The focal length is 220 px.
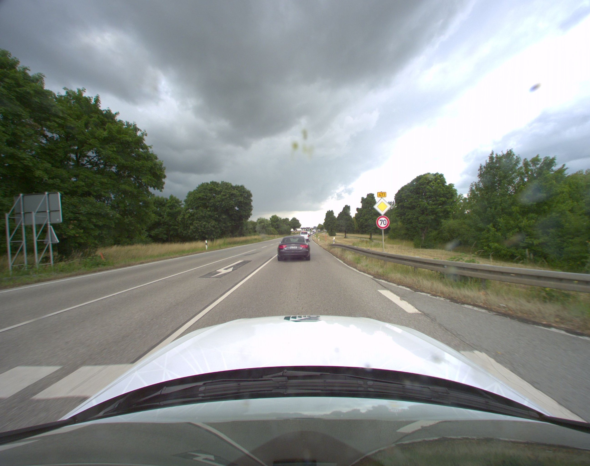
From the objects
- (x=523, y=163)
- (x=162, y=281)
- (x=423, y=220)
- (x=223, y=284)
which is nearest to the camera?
(x=223, y=284)

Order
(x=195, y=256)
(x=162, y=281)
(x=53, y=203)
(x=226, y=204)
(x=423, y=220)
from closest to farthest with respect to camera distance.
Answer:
(x=162, y=281)
(x=53, y=203)
(x=195, y=256)
(x=423, y=220)
(x=226, y=204)

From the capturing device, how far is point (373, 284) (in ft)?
20.8

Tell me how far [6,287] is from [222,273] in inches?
243

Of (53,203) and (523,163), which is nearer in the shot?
(53,203)

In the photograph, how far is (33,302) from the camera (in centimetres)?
505

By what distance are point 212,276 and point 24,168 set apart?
12817mm

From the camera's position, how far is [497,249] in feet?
62.2

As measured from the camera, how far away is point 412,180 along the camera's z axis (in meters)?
30.5

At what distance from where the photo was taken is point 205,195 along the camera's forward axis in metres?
34.3

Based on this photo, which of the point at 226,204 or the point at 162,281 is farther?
the point at 226,204

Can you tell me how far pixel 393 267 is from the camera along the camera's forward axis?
779 centimetres

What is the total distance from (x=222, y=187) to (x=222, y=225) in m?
6.31

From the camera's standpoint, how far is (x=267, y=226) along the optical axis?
251ft

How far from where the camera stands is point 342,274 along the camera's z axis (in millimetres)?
7946

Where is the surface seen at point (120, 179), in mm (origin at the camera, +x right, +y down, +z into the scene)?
(-14003, -4038, 17356)

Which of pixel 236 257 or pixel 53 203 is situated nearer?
pixel 53 203

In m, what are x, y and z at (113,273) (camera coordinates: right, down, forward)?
(-7.57, 1.69, 9.00)

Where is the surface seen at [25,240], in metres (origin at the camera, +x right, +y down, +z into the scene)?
(-13.53, 0.45, 10.90)

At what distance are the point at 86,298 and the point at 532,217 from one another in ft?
84.9

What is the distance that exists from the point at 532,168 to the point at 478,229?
21.0 ft

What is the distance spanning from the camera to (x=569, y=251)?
1484cm

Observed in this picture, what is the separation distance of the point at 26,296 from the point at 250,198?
32579mm
